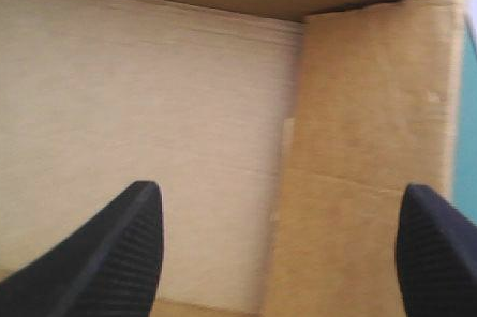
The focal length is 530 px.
Q1. Left or right of the claw is the box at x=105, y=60?
A1. left

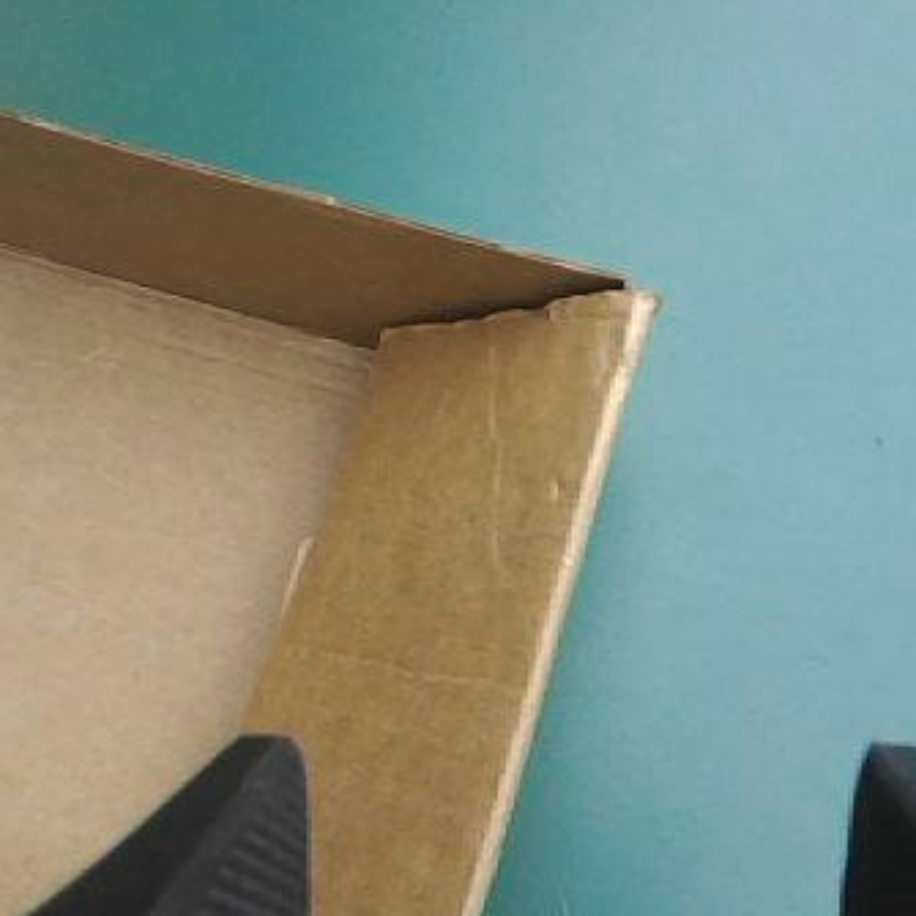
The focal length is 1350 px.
Q2. Left or right of the claw is the box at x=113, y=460?
A2. left

